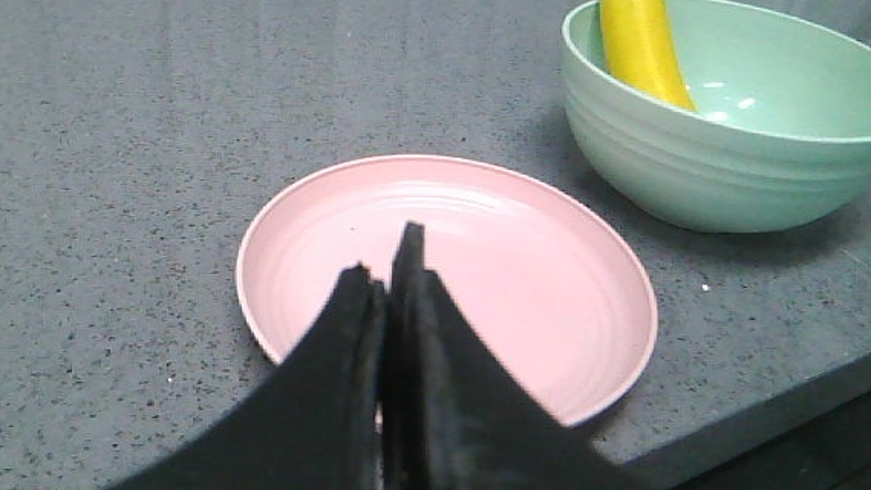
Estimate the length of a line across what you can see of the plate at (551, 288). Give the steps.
Physical size ~ 19.4 cm
Edges: (246, 233), (657, 322)
Size in pixels = sqrt((657 - 246)**2 + (322 - 233)**2) = 421 px
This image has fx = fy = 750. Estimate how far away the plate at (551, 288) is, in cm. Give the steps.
Distance = focal length * physical size / size in pixels = 750 * 19.4 / 421 = 34.6 cm
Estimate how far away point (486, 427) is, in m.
0.073
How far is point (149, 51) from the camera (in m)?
0.594
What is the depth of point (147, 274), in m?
0.372
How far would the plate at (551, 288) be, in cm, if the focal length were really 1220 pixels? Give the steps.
Distance = focal length * physical size / size in pixels = 1220 * 19.4 / 421 = 56.2 cm
